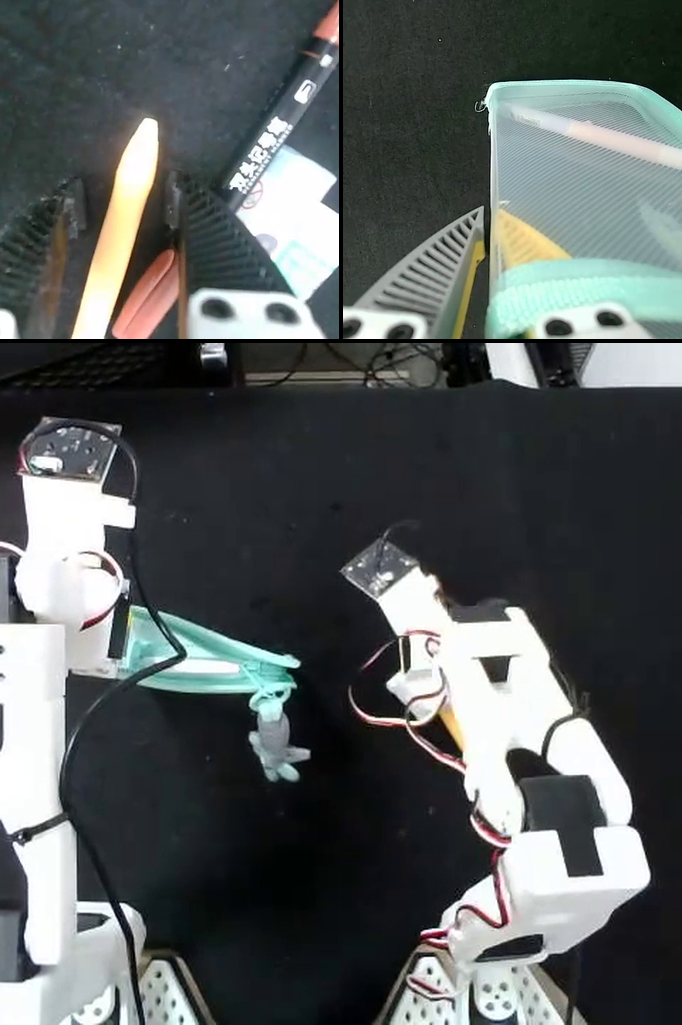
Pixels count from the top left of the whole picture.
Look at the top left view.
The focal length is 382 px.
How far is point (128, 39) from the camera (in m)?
0.121
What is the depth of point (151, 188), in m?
0.138
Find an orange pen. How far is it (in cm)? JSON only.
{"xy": [126, 202], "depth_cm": 12.9}
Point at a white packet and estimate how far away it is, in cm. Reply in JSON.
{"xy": [299, 222], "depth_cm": 13.3}
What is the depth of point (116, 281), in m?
0.136
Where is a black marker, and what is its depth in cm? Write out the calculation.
Position in the image: (290, 116)
Opposite edges: (291, 67), (320, 88)
Span in pixels = sqrt((320 - 291)^2 + (88 - 67)^2) = 36 px
Actual span: about 1.1 cm
Distance = focal length * actual span / span in pixels = 382 * 1.1 / 36 = 11.7 cm
